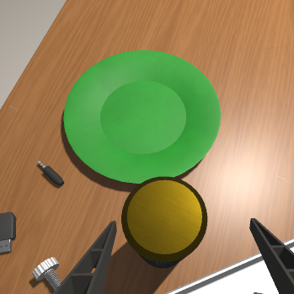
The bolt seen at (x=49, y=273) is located 16.5 cm from the end effector's fingertips.
